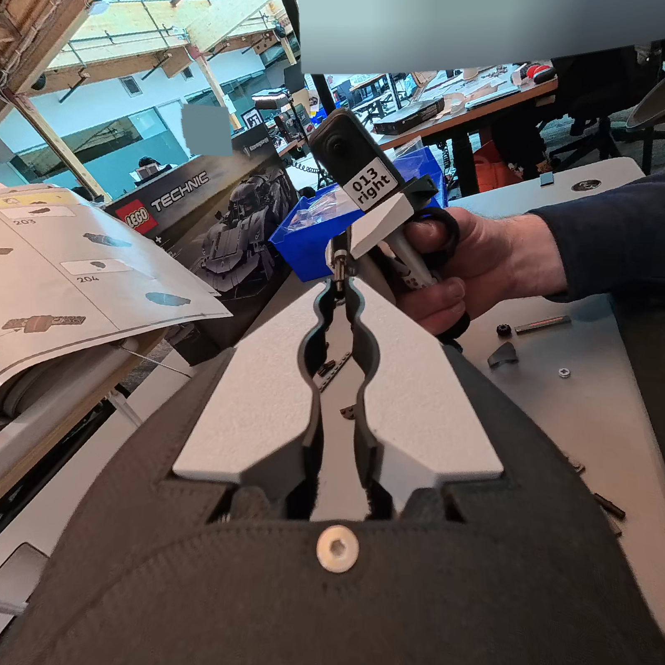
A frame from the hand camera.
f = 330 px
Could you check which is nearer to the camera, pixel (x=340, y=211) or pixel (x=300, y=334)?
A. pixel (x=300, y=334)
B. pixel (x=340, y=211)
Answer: A
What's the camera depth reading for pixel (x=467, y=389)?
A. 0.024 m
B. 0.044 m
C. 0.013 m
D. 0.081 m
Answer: D
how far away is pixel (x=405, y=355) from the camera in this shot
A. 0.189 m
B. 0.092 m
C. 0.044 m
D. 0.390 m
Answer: B
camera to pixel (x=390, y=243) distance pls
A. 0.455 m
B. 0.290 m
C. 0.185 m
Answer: C
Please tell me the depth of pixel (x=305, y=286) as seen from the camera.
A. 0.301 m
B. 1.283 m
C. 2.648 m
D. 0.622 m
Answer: D
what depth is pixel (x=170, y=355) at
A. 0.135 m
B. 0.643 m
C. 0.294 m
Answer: B
